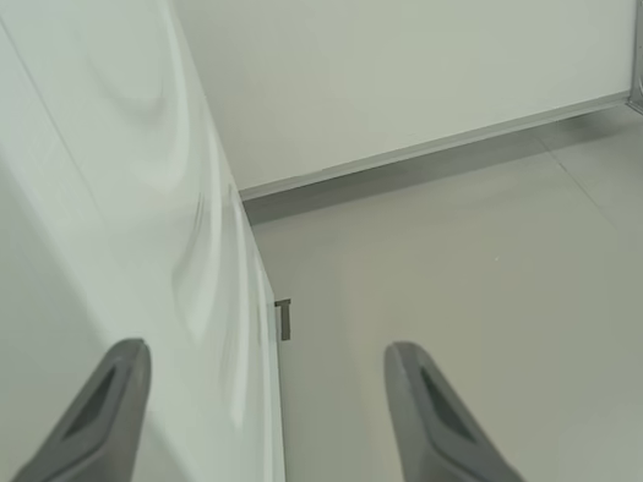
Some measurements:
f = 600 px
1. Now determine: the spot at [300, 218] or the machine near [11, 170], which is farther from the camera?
the spot at [300, 218]
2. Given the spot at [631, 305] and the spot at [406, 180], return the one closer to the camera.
the spot at [631, 305]
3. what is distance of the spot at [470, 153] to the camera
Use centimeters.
approx. 98.7 centimeters
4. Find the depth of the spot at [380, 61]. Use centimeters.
approx. 80.2 centimeters
